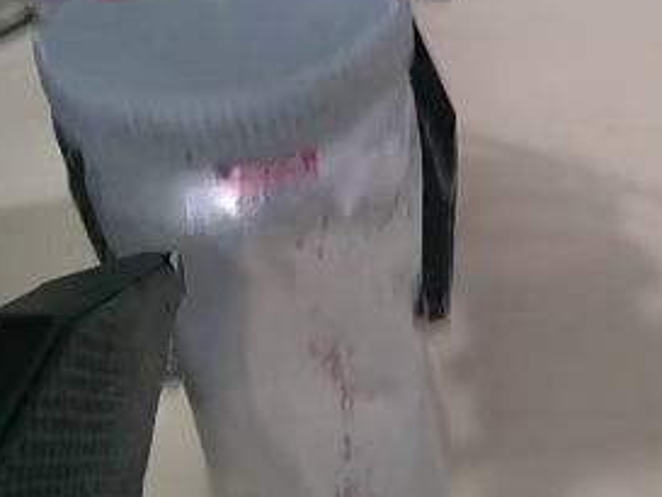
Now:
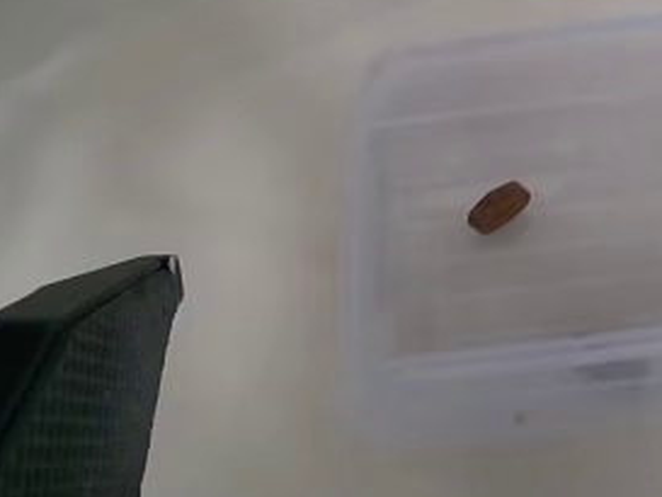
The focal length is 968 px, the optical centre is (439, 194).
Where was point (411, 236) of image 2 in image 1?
out of view
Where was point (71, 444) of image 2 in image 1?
on the gripper
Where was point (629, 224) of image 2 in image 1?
out of view
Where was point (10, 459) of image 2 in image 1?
on the gripper
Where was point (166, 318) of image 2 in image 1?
on the gripper
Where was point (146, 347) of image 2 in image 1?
on the gripper
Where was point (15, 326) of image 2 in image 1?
on the gripper
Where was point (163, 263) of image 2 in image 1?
on the gripper
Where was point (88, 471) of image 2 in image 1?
on the gripper
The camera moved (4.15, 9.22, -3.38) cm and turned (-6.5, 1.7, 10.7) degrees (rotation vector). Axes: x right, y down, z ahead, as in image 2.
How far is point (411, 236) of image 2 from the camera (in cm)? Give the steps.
Match in image 1: out of view, so can't triangulate
Depth by eye ≈ 28.7 cm
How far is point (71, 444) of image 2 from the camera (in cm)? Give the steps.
Match in image 1: it moves with the camera, so can't triangulate
Depth by eye ≈ 7.3 cm
